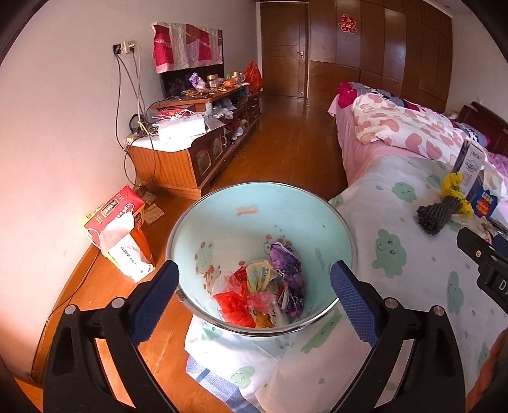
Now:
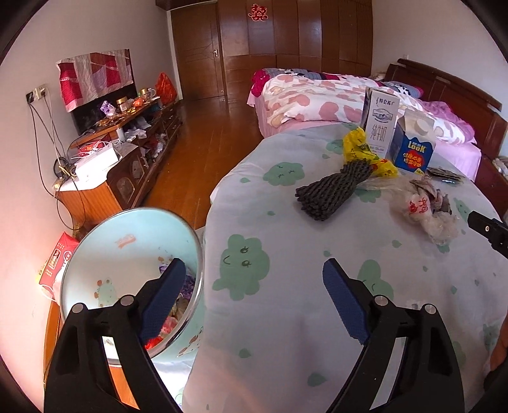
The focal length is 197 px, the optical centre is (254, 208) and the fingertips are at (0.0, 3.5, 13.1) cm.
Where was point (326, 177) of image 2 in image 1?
[436, 203]
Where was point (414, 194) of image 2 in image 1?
[483, 233]
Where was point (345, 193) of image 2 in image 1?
[446, 219]
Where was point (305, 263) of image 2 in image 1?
[424, 262]
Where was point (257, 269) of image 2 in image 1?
[399, 258]
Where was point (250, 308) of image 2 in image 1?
[398, 286]
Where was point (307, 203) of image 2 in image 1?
[425, 219]
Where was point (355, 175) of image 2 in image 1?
[451, 208]
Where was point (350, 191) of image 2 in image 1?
[448, 219]
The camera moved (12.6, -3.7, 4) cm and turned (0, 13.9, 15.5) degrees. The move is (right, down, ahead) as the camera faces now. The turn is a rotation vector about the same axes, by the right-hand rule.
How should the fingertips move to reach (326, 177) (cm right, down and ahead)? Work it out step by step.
Match in image 1: (436, 203)
Lens distortion: too large to triangulate
Depth by eye ≈ 23.0 cm
Right of the camera ≈ 8.9 cm
Down from the camera ≈ -3.9 cm
Offset = (right, down, depth) - fingertips = (8.9, -3.9, 23.0) - (0.0, 3.5, 13.1) = (8.9, -7.4, 9.9) cm
Between the fingers? no
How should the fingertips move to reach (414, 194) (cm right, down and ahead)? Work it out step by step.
Match in image 1: (483, 233)
Lens distortion: too large to triangulate
Depth by eye ≈ 18.5 cm
Right of the camera ≈ 20.0 cm
Down from the camera ≈ -1.8 cm
Offset = (right, down, depth) - fingertips = (20.0, -1.8, 18.5) - (0.0, 3.5, 13.1) = (20.0, -5.3, 5.4) cm
Between the fingers? no
